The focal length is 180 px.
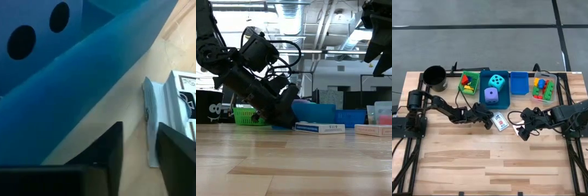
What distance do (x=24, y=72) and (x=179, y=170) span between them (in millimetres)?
89

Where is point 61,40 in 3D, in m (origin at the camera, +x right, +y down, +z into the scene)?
(-0.021, -0.034, 0.109)

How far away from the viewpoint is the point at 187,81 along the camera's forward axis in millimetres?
110

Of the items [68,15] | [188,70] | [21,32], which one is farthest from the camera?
[188,70]

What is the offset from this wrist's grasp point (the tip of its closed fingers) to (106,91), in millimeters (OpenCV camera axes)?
(-21, -25, 13)

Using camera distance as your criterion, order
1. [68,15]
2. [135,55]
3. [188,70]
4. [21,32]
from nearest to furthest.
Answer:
[21,32] < [68,15] < [135,55] < [188,70]

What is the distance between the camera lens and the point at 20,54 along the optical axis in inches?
3.46

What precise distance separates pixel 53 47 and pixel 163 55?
9.9 centimetres

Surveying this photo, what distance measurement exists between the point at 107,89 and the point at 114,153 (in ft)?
0.187

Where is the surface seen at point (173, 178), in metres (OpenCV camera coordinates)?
(0.033, 0.035, 0.072)

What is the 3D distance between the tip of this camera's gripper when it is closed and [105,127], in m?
0.022

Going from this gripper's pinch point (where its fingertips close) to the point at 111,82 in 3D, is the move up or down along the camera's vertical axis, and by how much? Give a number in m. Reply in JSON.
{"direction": "up", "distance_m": 0.030}

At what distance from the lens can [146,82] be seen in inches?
4.92

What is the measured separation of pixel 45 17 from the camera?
8.6 cm

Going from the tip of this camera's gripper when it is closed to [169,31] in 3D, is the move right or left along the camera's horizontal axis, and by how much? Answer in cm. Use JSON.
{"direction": "right", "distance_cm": 4.9}

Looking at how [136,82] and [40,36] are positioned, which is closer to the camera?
[40,36]

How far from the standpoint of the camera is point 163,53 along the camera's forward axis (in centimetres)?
15.5

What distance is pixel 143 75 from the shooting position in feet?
0.451

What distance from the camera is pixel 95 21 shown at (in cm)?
16.4

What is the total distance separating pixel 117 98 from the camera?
0.123 metres

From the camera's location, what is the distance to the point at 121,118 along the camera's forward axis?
0.115 metres

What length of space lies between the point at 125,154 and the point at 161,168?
2.3 centimetres

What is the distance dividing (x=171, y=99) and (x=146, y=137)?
0.094 feet

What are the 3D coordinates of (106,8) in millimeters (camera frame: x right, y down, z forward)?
(9, -88, 174)

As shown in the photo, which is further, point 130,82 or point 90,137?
point 130,82

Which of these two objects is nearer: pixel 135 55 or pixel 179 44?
pixel 135 55
